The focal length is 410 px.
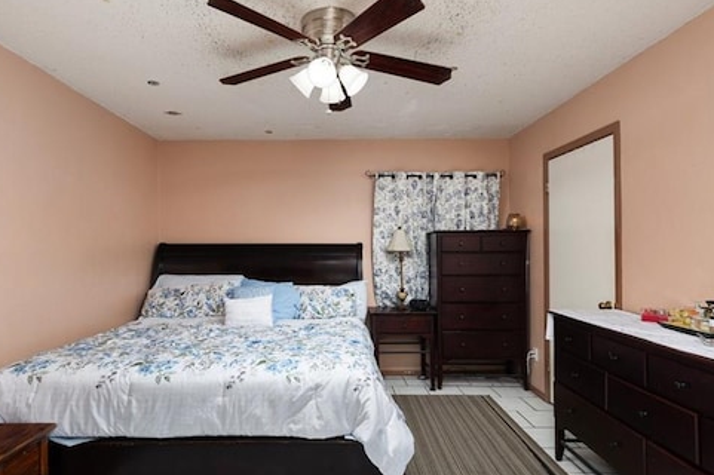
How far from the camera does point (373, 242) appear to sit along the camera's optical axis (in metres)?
4.24

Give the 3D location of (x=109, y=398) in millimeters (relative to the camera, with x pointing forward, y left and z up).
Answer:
(1870, 1191, -774)

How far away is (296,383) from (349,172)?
9.04 feet

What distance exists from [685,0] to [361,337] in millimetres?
2509

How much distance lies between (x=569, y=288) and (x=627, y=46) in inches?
67.0

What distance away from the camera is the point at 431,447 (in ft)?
8.87

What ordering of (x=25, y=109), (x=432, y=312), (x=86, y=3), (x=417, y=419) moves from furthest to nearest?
(x=432, y=312), (x=417, y=419), (x=25, y=109), (x=86, y=3)

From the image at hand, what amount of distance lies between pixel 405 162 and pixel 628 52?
2.16 metres

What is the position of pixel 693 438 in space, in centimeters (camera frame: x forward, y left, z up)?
(160, -127, -76)

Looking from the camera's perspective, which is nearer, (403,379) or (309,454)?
(309,454)

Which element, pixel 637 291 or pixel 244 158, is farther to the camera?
pixel 244 158

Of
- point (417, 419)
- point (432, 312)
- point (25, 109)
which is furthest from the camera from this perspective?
point (432, 312)

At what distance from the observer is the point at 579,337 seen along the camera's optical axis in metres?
2.31

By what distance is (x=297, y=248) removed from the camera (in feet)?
13.4

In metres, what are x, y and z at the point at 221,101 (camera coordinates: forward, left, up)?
(3.14, 1.06, 1.05)

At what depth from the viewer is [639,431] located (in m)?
1.88

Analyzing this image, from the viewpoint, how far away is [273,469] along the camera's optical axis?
192 centimetres

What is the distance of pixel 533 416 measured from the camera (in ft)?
10.7

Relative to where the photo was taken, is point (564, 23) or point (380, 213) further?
point (380, 213)

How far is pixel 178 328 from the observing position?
2.98 meters

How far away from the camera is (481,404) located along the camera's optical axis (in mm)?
3470

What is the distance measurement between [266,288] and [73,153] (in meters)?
1.79

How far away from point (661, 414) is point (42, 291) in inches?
133
